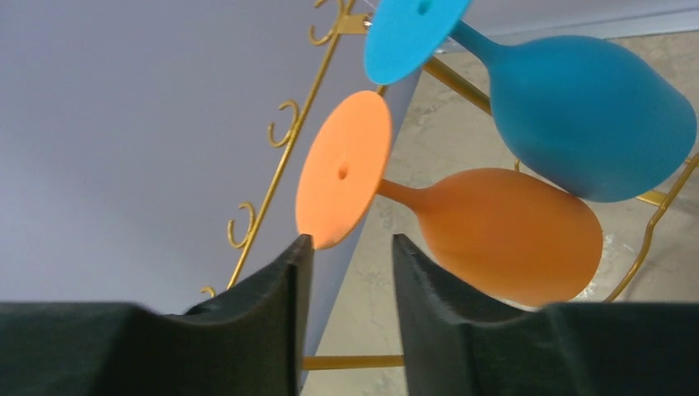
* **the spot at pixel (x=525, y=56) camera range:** 167 mm
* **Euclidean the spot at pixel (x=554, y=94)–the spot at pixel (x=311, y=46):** 479 mm
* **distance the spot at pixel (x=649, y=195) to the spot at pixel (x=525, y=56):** 277 mm
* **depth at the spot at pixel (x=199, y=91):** 502 mm
